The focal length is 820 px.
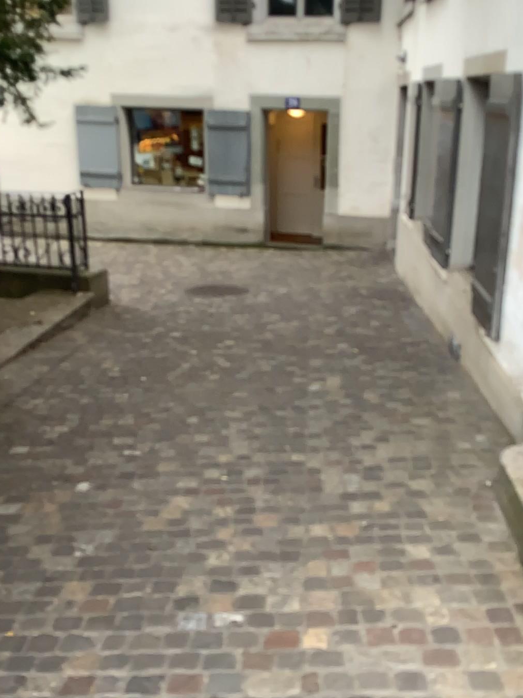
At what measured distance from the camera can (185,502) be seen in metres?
3.61

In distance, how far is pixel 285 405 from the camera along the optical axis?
486cm

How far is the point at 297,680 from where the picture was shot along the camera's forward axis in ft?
7.76

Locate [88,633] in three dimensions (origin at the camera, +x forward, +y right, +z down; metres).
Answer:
(2.63, -0.55, 0.90)

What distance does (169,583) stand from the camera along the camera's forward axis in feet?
9.59

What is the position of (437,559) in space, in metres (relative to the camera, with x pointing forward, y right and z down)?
(2.98, 0.64, 0.77)

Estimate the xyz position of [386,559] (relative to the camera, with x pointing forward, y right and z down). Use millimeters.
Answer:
(3009, 462, 779)

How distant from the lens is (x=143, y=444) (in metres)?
4.34

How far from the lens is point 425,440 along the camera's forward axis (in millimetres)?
4186

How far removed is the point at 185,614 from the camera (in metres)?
2.72

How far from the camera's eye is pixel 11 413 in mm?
4921

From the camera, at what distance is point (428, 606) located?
2692mm
